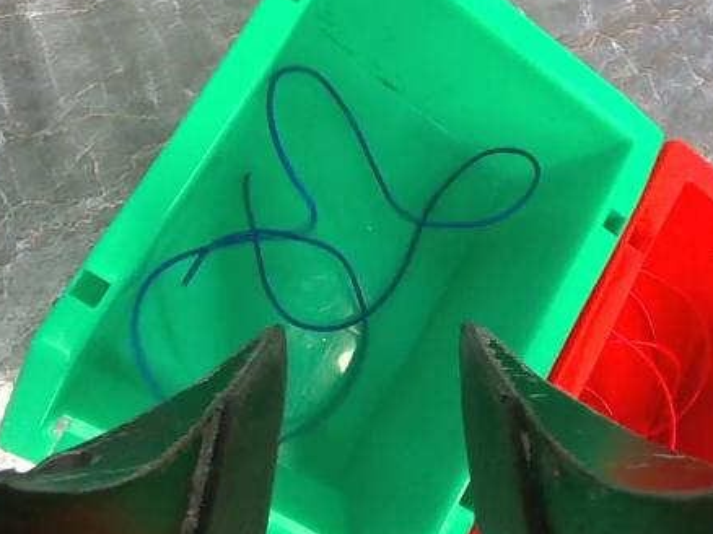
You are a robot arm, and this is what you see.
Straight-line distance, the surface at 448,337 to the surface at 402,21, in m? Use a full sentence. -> distance from the surface at 448,337 to the surface at 402,21 is roughly 0.107 m
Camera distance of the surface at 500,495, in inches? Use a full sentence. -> The surface at 500,495 sits 3.9 in from the camera.
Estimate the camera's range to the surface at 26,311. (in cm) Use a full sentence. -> The surface at 26,311 is at a depth of 21.5 cm.
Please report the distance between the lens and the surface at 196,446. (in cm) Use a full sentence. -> The camera is separated from the surface at 196,446 by 8.2 cm.
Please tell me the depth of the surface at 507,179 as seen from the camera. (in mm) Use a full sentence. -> The range from the camera to the surface at 507,179 is 251 mm.
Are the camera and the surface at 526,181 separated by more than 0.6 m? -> nope
